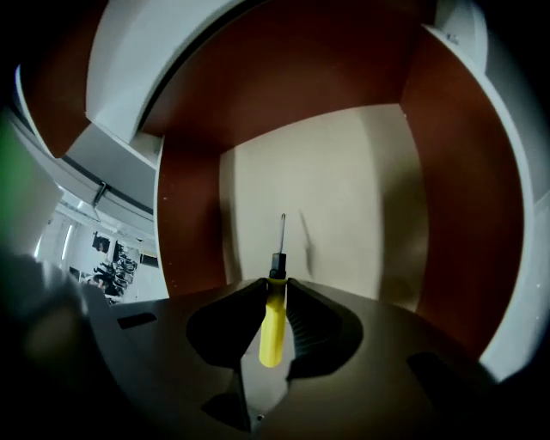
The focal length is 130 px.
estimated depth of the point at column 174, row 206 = 14.6 centimetres.
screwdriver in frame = Yes.
